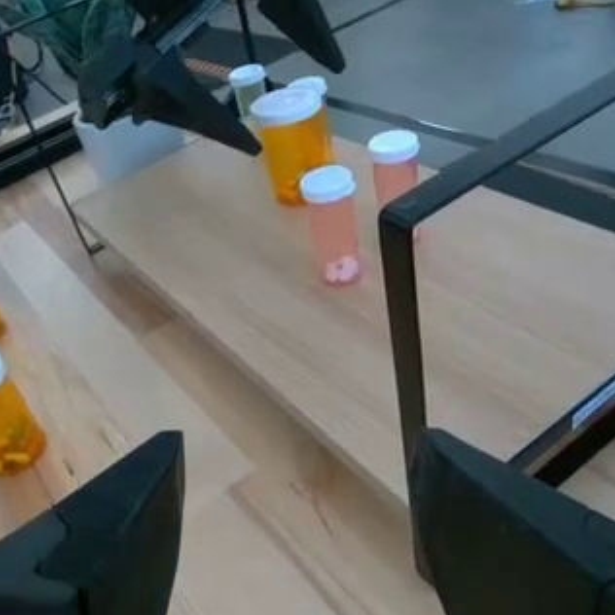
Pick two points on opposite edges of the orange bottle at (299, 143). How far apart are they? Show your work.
Physical size ≈ 4.2 cm
Opposite edges: (265, 155), (327, 134)
Size in pixels = √((327 − 265)² + (155 − 134)²) = 65 px
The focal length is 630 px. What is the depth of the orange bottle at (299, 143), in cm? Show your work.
Distance = focal length × physical size ÷ size in pixels = 630 × 4.2 ÷ 65 = 40.7 cm
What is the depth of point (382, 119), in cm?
258.7
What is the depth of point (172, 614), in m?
0.284
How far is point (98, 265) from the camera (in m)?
0.530
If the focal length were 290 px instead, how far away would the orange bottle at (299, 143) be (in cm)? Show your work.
Distance = focal length × physical size ÷ size in pixels = 290 × 4.2 ÷ 65 = 18.7 cm
